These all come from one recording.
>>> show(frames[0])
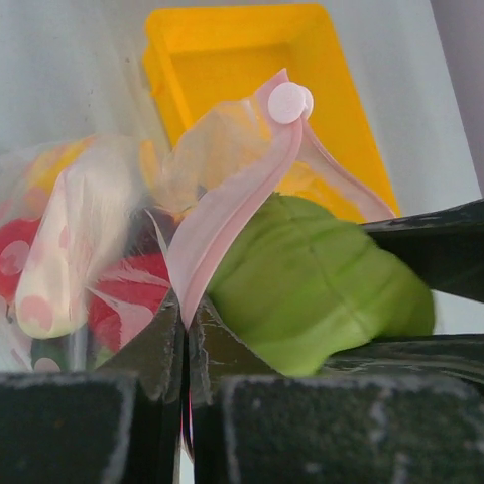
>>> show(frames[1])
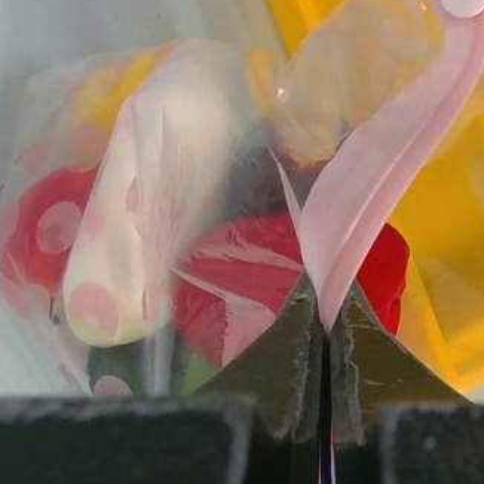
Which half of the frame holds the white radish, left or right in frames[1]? left
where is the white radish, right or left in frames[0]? left
